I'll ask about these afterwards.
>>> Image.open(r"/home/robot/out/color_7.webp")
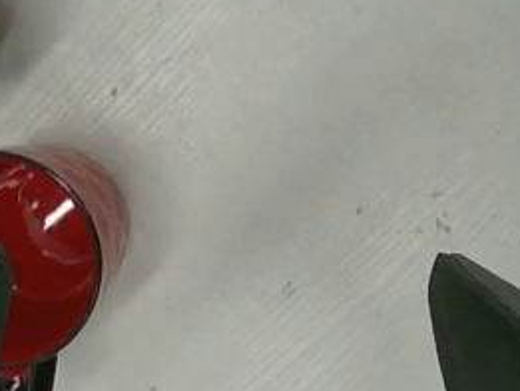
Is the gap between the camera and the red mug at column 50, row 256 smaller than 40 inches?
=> Yep
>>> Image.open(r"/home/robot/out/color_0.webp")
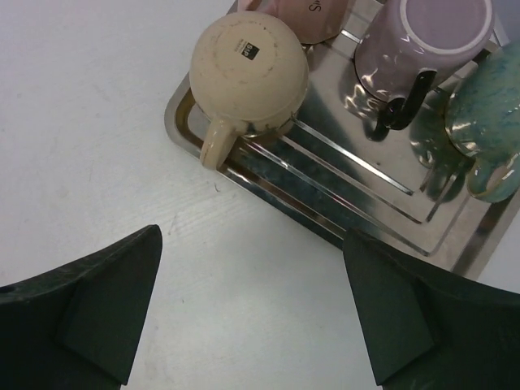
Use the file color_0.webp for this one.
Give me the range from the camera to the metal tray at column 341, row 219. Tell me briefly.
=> 13 inches or so.
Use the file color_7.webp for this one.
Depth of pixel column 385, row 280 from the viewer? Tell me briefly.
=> That's 15 inches.
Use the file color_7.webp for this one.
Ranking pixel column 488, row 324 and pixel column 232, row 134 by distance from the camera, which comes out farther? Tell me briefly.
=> Pixel column 232, row 134 is more distant.
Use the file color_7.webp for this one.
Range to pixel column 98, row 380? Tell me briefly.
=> Approximately 16 inches.
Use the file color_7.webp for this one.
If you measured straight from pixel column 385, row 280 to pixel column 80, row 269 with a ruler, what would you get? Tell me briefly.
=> They're about 6 inches apart.
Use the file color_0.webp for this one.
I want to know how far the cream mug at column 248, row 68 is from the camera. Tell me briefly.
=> It's 9 inches away.
